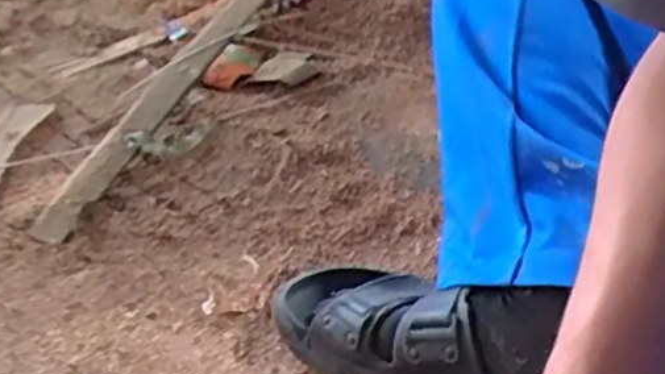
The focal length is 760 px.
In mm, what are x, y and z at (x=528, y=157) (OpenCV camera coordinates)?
(122, -18, 467)

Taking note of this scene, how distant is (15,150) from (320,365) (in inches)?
15.29

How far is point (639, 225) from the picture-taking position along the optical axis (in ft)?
1.025

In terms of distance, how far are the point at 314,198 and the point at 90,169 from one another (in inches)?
7.99

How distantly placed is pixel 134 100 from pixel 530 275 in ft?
1.546

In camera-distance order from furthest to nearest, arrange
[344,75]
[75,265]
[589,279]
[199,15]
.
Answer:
[199,15] → [344,75] → [75,265] → [589,279]

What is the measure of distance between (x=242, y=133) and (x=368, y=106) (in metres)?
0.128

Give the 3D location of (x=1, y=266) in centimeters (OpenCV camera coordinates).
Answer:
(-26.2, 6.3, 61.6)

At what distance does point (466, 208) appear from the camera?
0.520 m

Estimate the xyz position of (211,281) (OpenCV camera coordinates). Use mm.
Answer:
(-96, 75, 609)

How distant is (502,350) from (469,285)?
50 mm

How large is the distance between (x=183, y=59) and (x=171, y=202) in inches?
7.05

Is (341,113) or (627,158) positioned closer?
(627,158)

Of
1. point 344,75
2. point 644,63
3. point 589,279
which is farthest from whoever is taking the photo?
point 344,75

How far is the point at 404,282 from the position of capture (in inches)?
20.65

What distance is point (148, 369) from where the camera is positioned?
53.2 cm

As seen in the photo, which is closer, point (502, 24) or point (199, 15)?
point (502, 24)

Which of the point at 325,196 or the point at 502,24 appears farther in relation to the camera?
the point at 325,196

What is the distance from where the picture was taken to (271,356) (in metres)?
0.545

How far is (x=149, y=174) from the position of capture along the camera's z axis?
2.299ft

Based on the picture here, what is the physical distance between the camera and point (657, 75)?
0.352 metres

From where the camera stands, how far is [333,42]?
2.719ft

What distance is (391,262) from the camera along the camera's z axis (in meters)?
0.627
